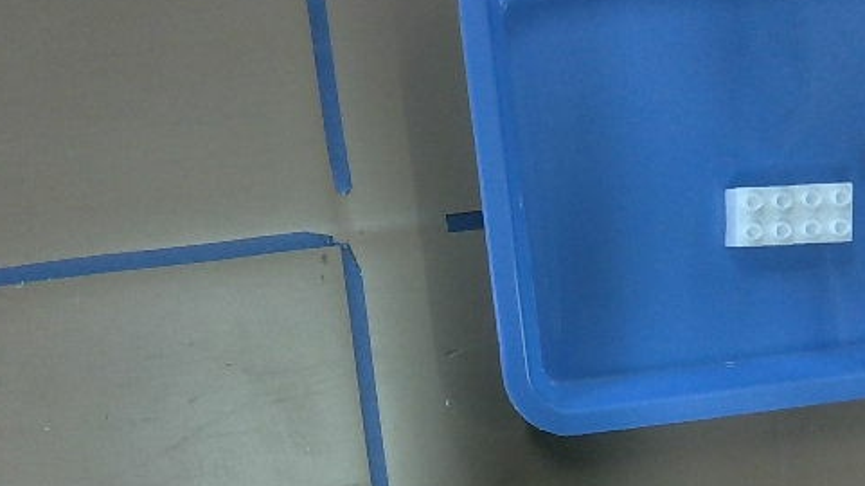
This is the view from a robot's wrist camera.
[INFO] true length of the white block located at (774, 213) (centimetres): 6.8
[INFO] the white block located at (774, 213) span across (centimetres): 3.1
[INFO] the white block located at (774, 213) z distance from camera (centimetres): 45.6
